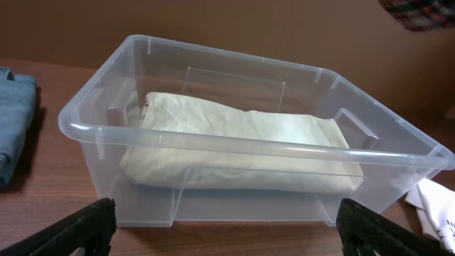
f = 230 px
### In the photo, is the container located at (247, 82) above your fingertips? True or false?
True.

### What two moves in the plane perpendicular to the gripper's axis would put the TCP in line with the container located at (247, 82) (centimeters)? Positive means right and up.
3, -4

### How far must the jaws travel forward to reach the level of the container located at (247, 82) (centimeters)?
35

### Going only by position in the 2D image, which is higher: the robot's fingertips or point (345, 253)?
The robot's fingertips.

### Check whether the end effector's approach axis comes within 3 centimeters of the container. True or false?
False.

